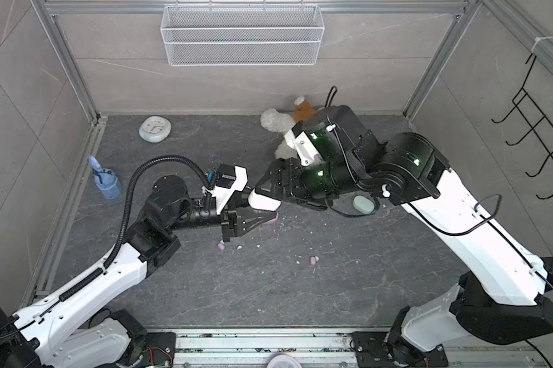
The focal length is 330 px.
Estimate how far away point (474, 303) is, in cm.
45.4
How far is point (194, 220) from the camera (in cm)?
59.6
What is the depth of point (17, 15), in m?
0.858
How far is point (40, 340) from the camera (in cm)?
41.0
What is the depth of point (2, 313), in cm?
42.2
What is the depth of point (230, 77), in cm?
115.3
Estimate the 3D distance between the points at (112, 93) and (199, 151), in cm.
39.6
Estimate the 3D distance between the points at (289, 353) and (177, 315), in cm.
27.4
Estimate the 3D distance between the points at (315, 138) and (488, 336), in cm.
35.9
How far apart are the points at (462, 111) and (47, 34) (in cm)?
126.1
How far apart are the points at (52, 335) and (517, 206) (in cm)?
100.1
